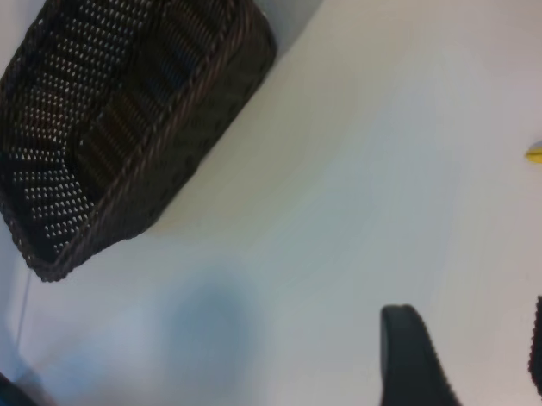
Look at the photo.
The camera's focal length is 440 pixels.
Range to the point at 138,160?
The camera is 338 millimeters from the point at 138,160.

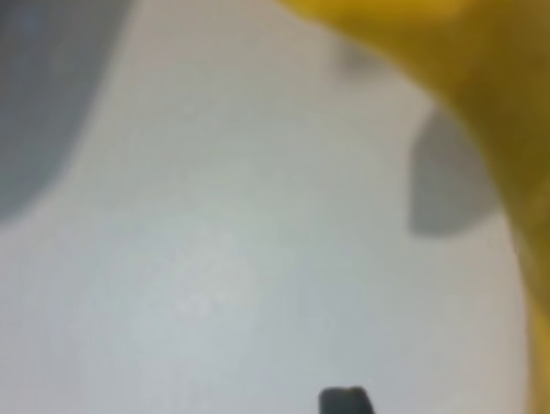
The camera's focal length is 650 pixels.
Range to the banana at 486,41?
The camera is 137 millimeters from the banana at 486,41.

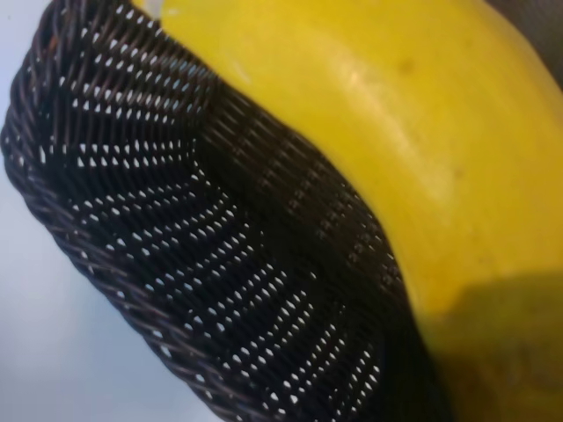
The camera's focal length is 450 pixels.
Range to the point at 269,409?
The camera is 178 millimeters from the point at 269,409.

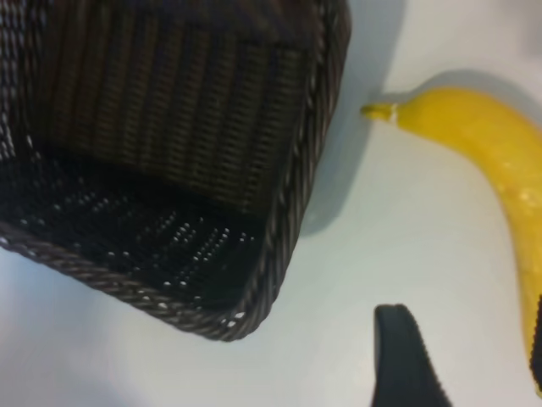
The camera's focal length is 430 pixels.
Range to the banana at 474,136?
The camera is 249 millimeters from the banana at 474,136.

